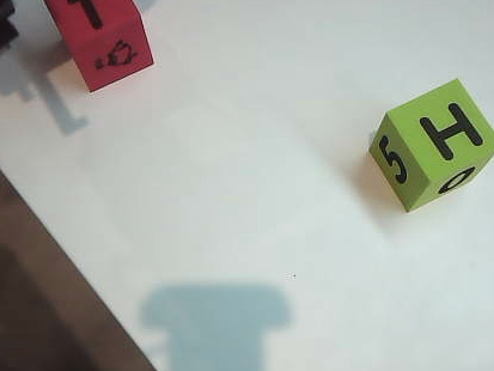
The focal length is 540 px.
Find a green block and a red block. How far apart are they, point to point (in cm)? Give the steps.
Green block: pixel (435, 141), depth: about 31.9 cm
Red block: pixel (96, 16), depth: about 34.7 cm
Gap across the image: about 22.3 cm
Depth gap = 34.7 - 31.9 = 2.8 cm
Total distance = sqrt(gap across the image^2 + depth gap^2) = sqrt(22.3^2 + 2.8^2) = 22.5 cm
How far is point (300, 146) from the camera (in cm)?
37.3
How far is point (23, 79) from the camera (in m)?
0.388
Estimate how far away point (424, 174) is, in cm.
31.7
